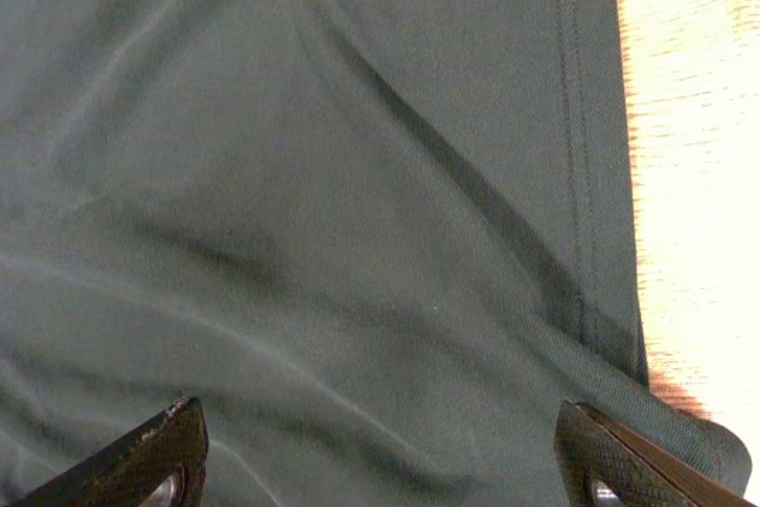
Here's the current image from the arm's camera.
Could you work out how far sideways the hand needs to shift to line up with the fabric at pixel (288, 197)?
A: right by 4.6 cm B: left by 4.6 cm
B

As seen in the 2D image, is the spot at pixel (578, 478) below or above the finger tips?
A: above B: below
B

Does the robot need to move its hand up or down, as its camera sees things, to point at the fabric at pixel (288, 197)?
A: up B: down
A

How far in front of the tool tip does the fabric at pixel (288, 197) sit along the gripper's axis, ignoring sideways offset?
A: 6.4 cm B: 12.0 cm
B

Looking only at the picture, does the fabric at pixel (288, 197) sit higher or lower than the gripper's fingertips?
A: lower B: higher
B

